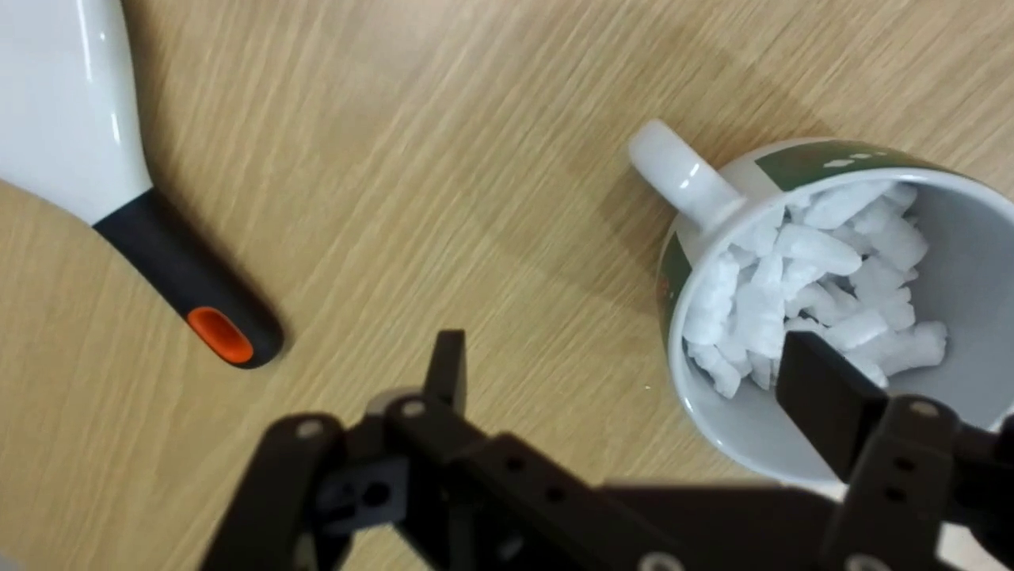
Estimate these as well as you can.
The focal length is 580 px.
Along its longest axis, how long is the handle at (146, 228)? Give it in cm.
Roughly 9.8cm
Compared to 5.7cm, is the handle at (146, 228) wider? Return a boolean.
False
